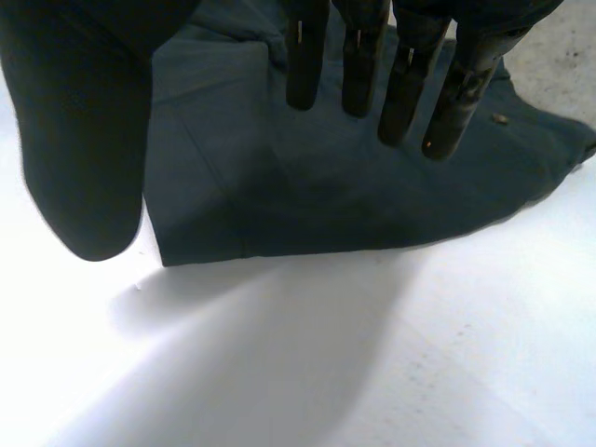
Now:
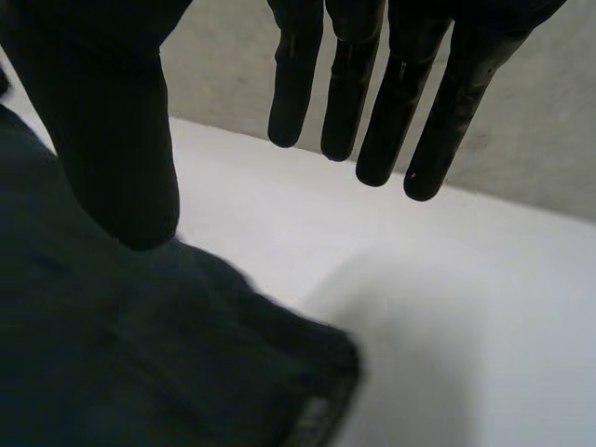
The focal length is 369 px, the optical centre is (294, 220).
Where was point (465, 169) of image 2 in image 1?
[546, 86]
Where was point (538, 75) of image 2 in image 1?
out of view
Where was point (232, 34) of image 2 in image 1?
out of view
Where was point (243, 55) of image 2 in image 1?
out of view
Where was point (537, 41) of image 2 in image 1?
out of view
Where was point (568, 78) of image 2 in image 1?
out of view
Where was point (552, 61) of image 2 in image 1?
out of view
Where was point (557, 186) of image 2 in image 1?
out of view
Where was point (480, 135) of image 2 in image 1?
[577, 53]
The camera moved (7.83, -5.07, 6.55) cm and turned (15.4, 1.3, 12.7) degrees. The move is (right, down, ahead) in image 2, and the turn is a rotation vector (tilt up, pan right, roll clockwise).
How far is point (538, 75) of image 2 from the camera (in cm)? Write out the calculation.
In image 1: out of view, so can't triangulate
Depth: about 44.5 cm
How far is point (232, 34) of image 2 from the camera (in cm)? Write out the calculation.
In image 1: out of view, so can't triangulate
Depth: about 65.4 cm
